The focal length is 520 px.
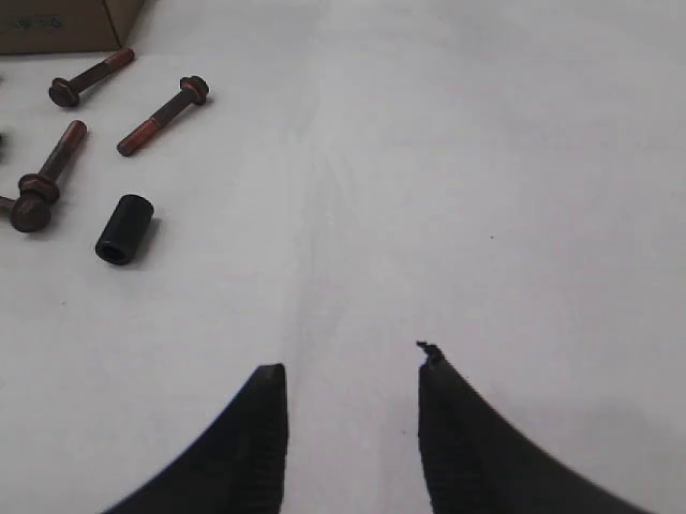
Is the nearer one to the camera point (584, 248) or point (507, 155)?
point (584, 248)

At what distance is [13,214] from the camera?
226 mm

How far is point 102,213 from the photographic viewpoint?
0.243 meters

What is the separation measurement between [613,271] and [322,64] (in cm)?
19.4

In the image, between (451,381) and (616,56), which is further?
(616,56)

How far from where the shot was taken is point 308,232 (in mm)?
233

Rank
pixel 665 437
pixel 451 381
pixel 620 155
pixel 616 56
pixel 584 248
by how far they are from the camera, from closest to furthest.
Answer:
pixel 451 381, pixel 665 437, pixel 584 248, pixel 620 155, pixel 616 56

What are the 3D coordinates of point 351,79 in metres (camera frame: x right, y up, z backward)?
(0.002, 0.089, -0.301)

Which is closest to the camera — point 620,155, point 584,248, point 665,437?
point 665,437

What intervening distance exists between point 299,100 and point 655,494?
0.235m

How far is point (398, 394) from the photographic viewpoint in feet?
0.618

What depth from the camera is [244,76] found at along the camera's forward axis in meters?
0.306

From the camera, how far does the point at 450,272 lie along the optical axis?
0.220 meters

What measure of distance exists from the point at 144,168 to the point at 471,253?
0.163 m

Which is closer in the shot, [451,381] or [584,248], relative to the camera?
[451,381]

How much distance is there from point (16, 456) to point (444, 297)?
0.530 feet

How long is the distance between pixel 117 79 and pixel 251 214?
0.137m

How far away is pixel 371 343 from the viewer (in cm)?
20.1

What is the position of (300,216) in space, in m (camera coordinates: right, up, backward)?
(-0.022, 0.008, -0.239)

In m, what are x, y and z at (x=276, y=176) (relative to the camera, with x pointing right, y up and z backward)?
(-0.035, 0.029, -0.256)

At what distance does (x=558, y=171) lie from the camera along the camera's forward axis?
0.254m

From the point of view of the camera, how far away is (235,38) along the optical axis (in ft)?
1.086

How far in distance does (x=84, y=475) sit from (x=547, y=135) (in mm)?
248
